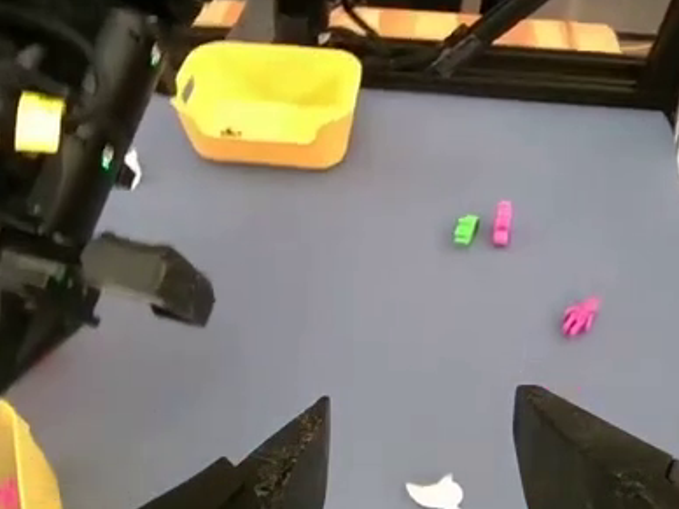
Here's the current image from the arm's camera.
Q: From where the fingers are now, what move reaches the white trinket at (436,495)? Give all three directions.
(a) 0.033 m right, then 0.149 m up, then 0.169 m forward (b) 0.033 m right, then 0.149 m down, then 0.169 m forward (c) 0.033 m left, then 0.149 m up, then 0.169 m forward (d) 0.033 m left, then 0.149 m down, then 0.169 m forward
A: b
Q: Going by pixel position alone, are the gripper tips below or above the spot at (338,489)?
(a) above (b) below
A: a
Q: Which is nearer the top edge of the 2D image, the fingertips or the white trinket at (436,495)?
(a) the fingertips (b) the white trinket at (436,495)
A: a
